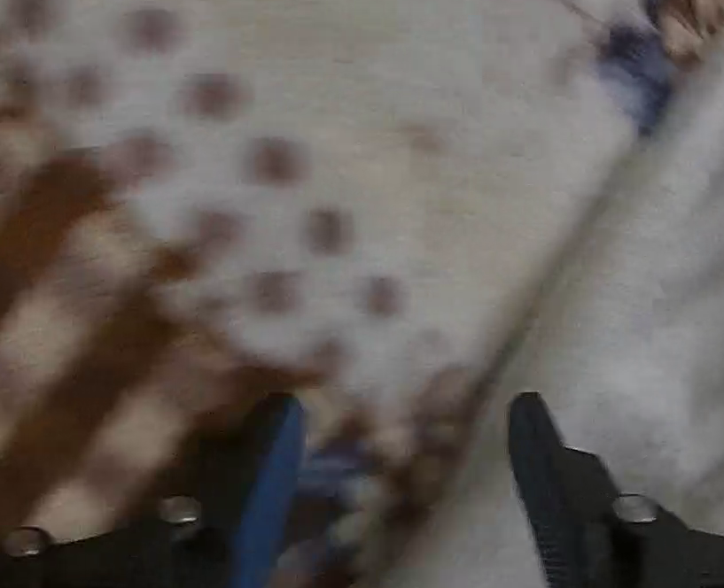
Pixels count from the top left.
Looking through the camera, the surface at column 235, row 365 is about 0.121 metres away.
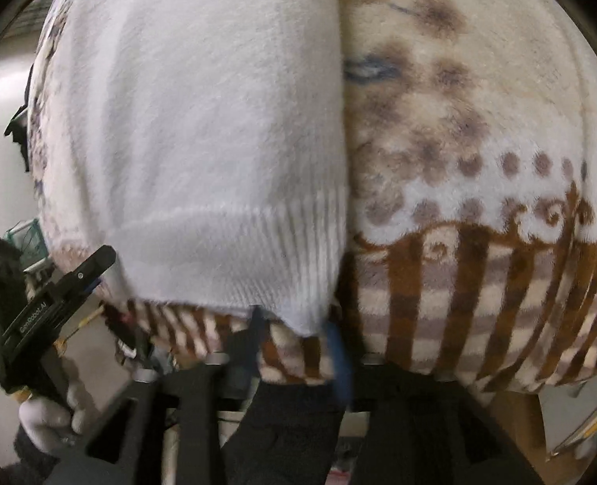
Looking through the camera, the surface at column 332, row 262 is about 0.098 metres away.
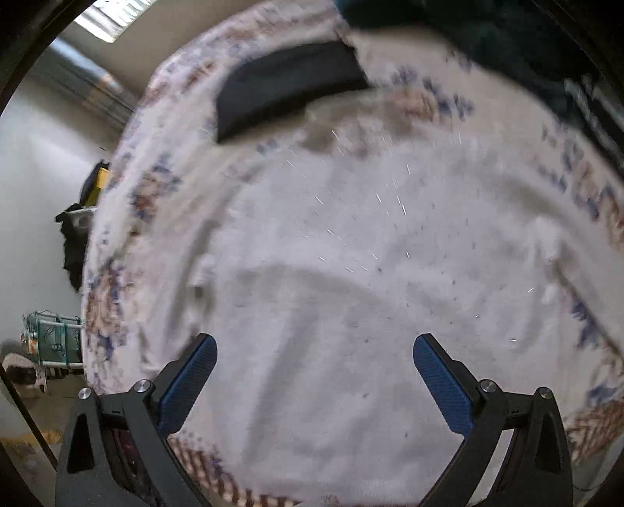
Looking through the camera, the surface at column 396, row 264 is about 0.230 metres away.
